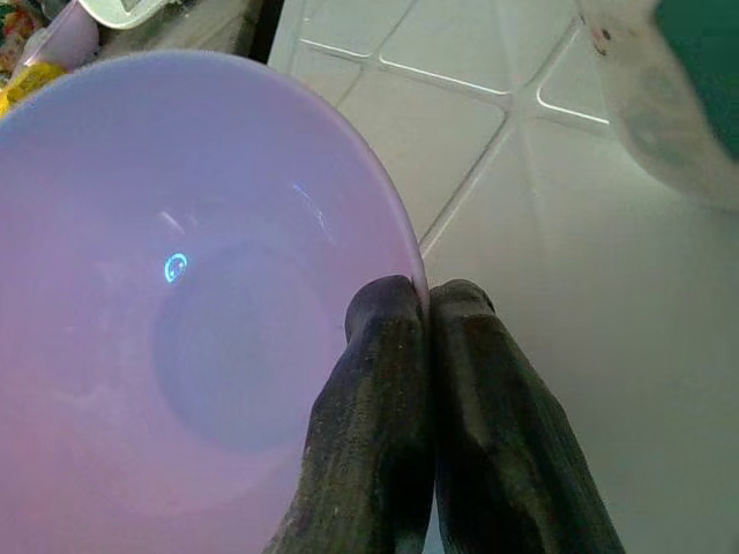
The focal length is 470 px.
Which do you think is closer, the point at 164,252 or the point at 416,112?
the point at 164,252

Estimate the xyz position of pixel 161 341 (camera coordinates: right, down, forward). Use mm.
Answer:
(-68, 22, 155)

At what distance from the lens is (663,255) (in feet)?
0.384

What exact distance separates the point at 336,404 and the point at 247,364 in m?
0.089

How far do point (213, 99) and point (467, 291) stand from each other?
0.081m

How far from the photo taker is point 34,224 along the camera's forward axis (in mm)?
140

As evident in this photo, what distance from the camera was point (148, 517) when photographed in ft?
0.452

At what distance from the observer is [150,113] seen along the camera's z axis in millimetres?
126

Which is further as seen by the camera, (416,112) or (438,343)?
(416,112)

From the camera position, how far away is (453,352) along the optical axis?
0.069 meters

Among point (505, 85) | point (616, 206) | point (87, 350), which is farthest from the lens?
point (505, 85)

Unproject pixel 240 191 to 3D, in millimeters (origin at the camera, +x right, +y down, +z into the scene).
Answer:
(-38, -24, 140)

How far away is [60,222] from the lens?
14.3 cm

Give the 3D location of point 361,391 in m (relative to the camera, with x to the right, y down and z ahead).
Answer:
(-0.001, 0.016, 0.062)

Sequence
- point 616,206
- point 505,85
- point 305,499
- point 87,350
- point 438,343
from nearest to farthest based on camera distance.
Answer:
point 305,499 → point 438,343 → point 616,206 → point 87,350 → point 505,85

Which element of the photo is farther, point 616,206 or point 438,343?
point 616,206

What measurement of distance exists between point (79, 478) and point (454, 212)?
14.4 centimetres

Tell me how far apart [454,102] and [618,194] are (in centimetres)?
8.5

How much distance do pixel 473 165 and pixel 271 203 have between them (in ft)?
0.250

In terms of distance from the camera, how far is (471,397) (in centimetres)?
6.2

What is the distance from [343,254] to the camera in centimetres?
12.6

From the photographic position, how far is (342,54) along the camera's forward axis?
27.0 cm

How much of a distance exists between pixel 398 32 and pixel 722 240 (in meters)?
0.192
